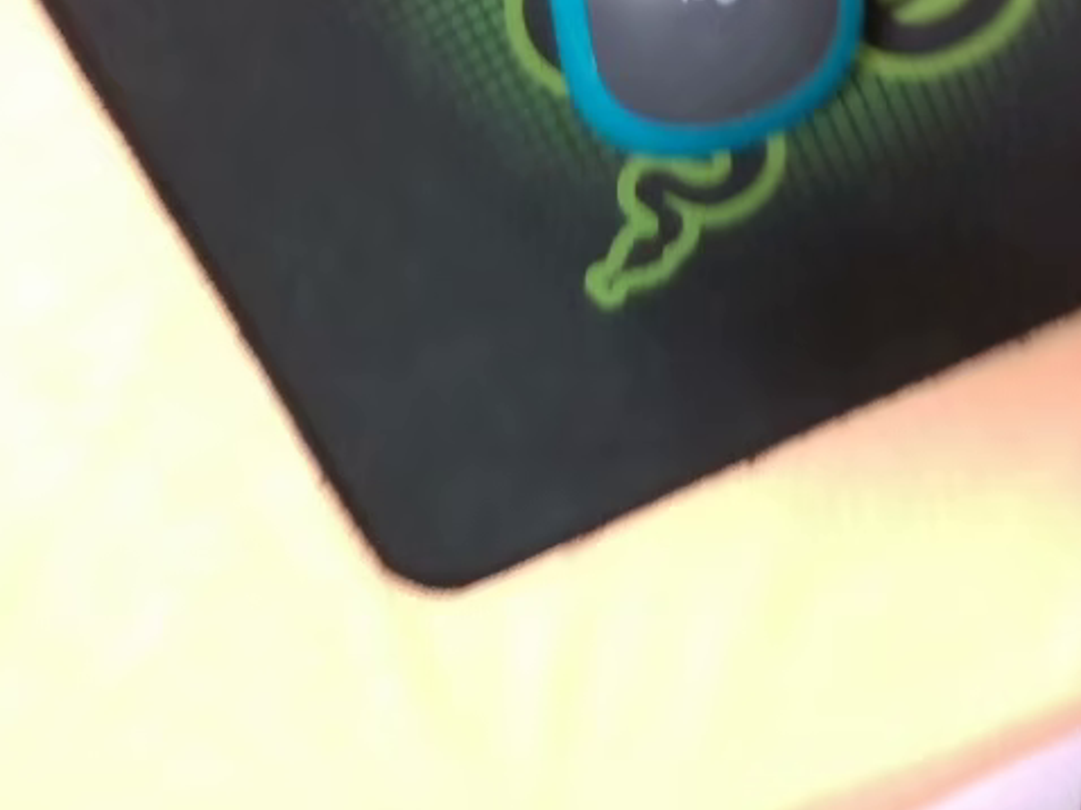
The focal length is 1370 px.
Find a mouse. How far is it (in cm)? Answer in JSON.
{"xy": [706, 5], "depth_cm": 23.1}
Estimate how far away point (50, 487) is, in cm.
31.1
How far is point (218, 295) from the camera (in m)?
0.293
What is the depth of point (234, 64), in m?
0.275
